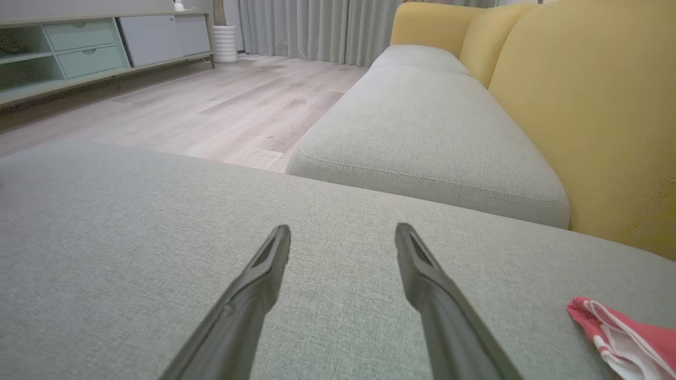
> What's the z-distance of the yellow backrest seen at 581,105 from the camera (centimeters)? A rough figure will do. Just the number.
52
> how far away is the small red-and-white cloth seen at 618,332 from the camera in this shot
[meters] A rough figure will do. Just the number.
0.18
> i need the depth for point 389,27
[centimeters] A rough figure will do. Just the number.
293
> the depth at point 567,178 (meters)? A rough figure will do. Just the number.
0.51
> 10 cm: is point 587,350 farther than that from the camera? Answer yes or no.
Yes.
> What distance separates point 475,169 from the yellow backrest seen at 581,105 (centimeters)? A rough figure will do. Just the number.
30
